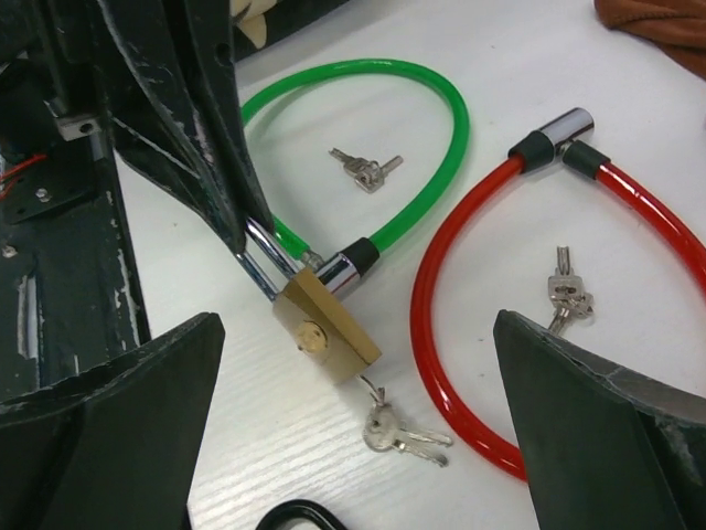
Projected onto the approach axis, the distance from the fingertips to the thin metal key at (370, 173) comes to 0.19 metres.
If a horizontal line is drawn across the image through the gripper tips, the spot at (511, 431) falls below it.
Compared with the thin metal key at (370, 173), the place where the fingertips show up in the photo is lower.
